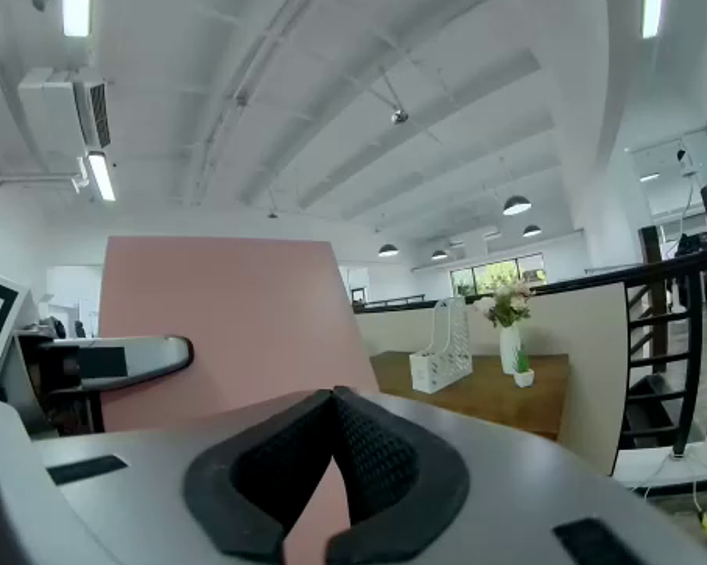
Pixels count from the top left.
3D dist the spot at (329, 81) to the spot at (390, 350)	2.97 meters.
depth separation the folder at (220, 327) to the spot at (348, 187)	4.51 meters.
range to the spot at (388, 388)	0.88 meters.
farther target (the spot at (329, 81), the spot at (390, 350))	The spot at (329, 81).
